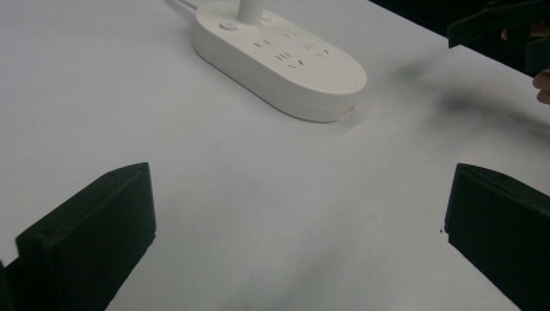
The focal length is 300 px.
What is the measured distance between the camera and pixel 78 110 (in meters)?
0.199

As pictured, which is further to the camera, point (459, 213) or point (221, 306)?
point (221, 306)

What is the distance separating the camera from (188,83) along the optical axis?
24.8 cm

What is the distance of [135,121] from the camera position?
20.4 centimetres

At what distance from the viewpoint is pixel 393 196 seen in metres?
0.213

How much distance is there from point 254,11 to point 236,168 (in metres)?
0.159

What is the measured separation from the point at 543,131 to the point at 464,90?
3.69 inches

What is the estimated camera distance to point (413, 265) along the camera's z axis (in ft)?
0.578

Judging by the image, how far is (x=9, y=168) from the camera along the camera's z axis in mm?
159

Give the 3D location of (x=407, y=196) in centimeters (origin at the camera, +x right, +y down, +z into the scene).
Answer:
(9.5, 2.9, 21.6)

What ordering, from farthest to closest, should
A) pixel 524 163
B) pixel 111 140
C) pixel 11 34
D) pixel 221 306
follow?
pixel 524 163 → pixel 11 34 → pixel 111 140 → pixel 221 306

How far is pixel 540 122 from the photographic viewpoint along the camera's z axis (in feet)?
1.180

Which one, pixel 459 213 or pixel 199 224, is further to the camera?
pixel 199 224

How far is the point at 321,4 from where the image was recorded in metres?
0.475

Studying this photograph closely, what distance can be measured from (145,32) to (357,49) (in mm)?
252

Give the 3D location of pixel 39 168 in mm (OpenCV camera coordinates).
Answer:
(-129, 7, 163)

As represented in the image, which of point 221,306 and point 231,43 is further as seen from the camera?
point 231,43

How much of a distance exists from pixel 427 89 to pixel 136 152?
12.62 inches

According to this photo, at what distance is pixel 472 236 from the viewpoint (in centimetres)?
7.9

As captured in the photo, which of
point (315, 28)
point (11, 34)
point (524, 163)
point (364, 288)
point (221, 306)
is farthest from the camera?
point (315, 28)

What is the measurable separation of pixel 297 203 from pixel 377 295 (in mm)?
66

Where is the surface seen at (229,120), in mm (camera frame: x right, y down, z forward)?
(-34, -27, 229)

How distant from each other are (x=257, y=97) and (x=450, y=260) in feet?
0.596
